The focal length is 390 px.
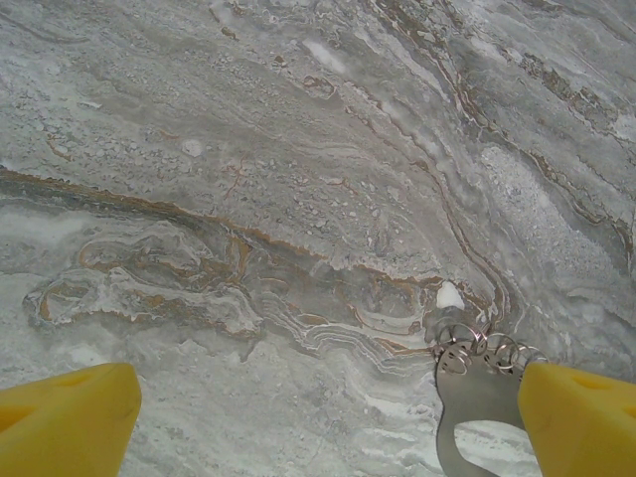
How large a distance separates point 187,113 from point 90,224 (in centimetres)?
7.9

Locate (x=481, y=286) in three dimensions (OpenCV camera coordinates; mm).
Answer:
(107, 32, 261)

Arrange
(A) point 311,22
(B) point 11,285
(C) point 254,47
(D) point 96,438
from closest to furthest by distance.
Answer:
(D) point 96,438, (B) point 11,285, (C) point 254,47, (A) point 311,22

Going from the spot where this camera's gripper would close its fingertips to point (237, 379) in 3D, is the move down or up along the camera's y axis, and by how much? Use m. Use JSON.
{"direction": "down", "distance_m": 0.034}

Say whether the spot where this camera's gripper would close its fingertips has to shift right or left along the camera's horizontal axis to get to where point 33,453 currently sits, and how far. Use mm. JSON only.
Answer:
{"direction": "left", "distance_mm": 49}

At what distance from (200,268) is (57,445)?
133 millimetres

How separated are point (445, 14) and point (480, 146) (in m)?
0.120

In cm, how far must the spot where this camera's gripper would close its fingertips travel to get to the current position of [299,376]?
11.7

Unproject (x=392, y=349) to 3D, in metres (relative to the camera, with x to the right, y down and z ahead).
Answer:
(0.040, 0.064, 0.226)

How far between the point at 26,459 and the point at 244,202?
0.540ft

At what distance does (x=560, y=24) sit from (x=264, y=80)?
32.4 cm

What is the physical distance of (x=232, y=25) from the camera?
0.242m

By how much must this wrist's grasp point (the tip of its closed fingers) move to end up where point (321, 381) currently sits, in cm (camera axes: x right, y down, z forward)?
(-0.2, 4.0, 11.4)

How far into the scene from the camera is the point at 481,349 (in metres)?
0.248

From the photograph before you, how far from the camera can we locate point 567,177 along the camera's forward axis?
0.323 metres

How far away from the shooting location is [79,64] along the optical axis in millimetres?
202

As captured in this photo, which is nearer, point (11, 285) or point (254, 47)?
point (11, 285)

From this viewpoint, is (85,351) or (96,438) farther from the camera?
(85,351)

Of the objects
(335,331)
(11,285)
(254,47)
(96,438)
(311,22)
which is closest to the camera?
(96,438)

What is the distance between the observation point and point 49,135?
18.9 centimetres

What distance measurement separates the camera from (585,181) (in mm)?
331

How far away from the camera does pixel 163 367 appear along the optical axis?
182 millimetres

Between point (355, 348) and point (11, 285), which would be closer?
point (11, 285)

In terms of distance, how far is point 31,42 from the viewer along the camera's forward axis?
19.7 centimetres

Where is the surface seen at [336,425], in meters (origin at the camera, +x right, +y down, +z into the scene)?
(0.007, 0.098, 0.204)

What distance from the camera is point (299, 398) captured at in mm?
200

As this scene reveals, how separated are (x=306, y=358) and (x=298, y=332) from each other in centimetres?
1.4
